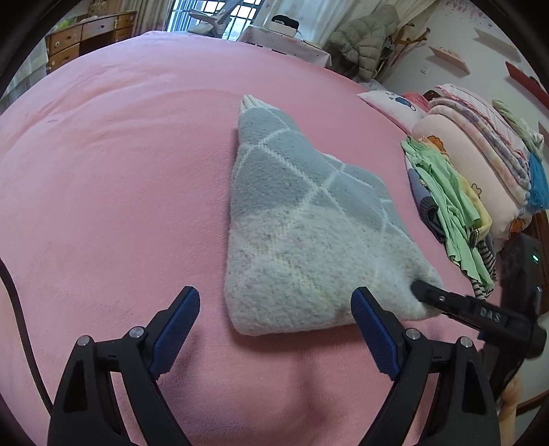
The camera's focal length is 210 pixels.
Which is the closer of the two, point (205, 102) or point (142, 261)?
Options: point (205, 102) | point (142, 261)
point (142, 261)
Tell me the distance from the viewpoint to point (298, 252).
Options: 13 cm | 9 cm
13 cm
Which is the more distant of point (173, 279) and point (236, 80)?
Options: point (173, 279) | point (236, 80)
point (236, 80)
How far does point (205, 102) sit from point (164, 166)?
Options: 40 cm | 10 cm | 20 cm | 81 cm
20 cm
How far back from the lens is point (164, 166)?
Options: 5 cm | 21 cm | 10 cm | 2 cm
21 cm
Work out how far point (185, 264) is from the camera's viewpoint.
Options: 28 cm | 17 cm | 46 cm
17 cm
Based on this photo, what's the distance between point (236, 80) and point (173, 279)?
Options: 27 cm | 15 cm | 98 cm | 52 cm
52 cm
